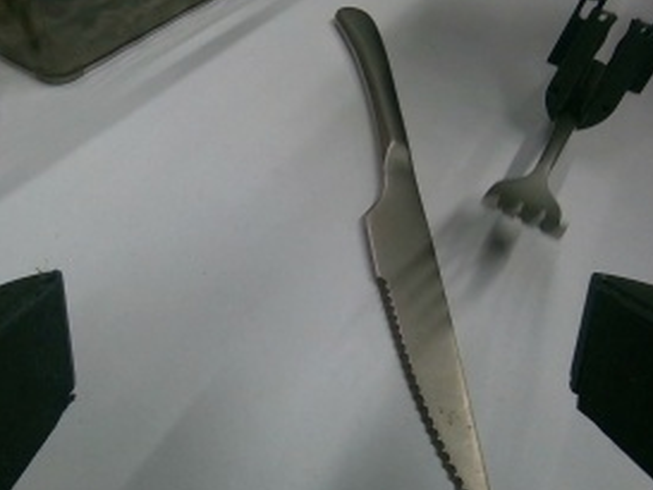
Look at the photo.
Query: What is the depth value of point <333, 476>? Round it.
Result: About 5 inches.
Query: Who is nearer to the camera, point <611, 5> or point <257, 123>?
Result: Point <257, 123>.
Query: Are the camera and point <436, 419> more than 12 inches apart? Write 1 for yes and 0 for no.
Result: 0
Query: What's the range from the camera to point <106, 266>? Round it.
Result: About 6 inches.
